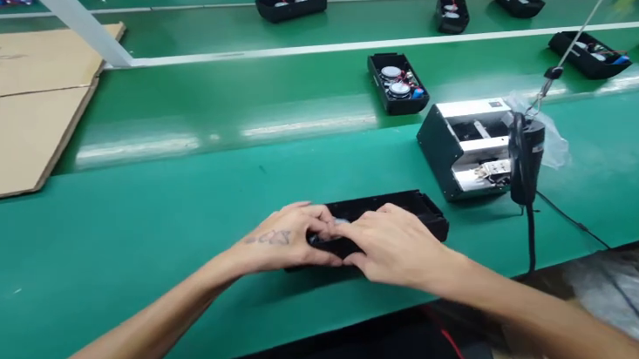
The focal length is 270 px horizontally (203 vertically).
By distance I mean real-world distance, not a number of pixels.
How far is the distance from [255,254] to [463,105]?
0.396m

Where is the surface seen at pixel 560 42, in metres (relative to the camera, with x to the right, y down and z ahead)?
(0.759, -0.559, 0.652)

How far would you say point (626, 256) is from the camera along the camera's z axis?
753 mm

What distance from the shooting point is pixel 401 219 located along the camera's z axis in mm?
328

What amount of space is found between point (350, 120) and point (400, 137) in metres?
0.124

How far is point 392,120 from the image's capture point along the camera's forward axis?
0.589 metres

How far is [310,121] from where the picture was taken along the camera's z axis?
1.960ft

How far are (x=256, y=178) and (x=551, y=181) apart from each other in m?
0.564

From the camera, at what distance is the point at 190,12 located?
89.6 centimetres

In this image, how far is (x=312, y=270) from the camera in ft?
1.464

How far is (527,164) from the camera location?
29.4 centimetres

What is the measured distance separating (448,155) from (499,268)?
22.9 cm

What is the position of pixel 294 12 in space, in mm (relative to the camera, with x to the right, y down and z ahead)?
(-90, -729, 809)

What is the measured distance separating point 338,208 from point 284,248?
14.1 centimetres

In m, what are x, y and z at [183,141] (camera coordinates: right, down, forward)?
(-0.270, -0.107, 0.605)

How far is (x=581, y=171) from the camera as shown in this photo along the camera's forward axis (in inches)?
18.82

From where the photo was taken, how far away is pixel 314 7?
80.3 cm

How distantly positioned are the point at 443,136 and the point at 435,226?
7.04 inches
